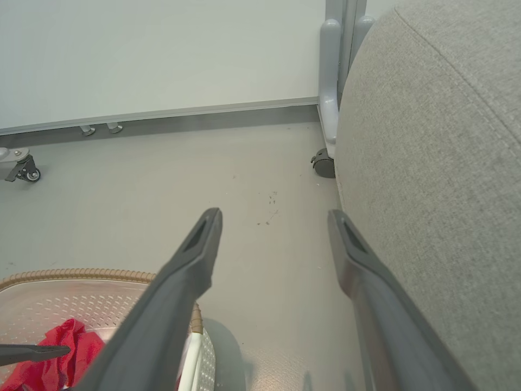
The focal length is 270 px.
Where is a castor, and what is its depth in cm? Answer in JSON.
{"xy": [324, 163], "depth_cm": 53.5}
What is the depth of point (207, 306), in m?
0.411
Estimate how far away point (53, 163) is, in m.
0.704
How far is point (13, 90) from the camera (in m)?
0.623
